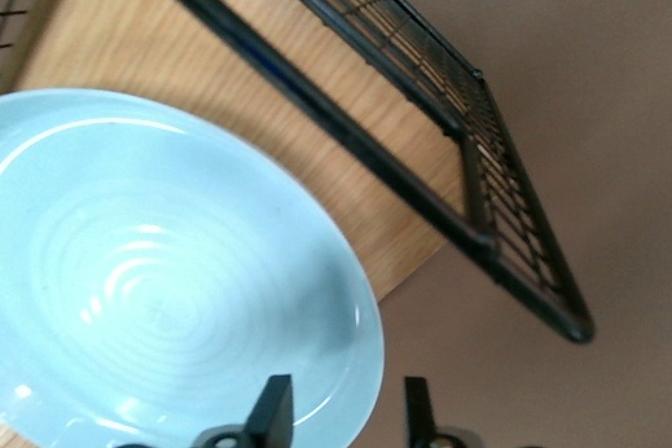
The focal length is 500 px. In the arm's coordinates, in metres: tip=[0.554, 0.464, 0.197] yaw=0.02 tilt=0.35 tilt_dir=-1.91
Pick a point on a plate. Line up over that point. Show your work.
Plate: at (154, 269)
Going straight down, the gripper lands at: (362, 355)
Offset right in the image ≈ -0.087 m
Offset up in the image ≈ 0.024 m
Image right, in the arm's axes = (cos(yaw), sin(yaw)) = (cos(0.02), sin(0.02)) = (1.000, 0.020)
Image up, in the arm's axes = (-sin(yaw), cos(yaw)) = (-0.020, 1.000)
Move = offset right * image right + offset up * image up = -0.087 * (1.000, 0.020) + 0.024 * (-0.020, 1.000) = (-0.087, 0.022) m
Target = tip + move = (0.554, 0.464) + (-0.087, 0.022) = (0.467, 0.486) m
Length of the move = sqrt((-0.087)^2 + 0.022^2) = 0.090 m
Lined up before the move (within 0.02 m)? 0.090 >= 0.02, so no
